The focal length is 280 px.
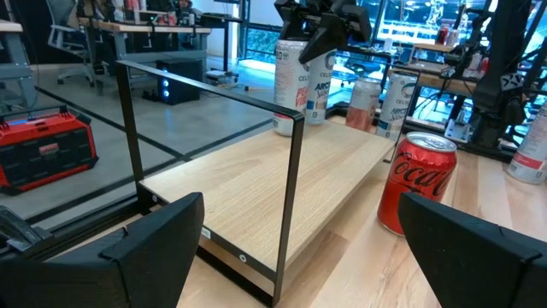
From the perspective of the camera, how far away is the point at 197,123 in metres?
2.726

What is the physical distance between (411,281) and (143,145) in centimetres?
226.9

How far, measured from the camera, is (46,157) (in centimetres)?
163.6

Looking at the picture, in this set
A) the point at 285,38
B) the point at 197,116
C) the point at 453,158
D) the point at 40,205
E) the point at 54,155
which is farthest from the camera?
the point at 197,116

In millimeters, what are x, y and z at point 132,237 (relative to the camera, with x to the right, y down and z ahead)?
(-36, 20, 68)

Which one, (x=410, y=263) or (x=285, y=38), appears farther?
(x=285, y=38)

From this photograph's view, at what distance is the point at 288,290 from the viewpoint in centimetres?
27.4

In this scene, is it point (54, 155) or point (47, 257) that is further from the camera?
point (54, 155)

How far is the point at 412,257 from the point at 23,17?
4013mm

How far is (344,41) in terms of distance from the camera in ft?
1.407

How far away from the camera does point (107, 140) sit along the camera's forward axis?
7.173 ft

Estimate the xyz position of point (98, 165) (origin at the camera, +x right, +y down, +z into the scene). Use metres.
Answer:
(-1.200, 0.057, 1.862)

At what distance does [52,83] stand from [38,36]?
487 millimetres

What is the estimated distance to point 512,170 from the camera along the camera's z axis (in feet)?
1.853

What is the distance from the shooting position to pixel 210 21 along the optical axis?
3.370 metres

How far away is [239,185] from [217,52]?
386.9 cm

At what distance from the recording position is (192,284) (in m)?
0.269

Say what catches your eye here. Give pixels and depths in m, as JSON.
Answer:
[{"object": "shelf", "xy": [255, 179], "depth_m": 0.365}, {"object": "red cola can", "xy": [417, 185], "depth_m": 0.321}]
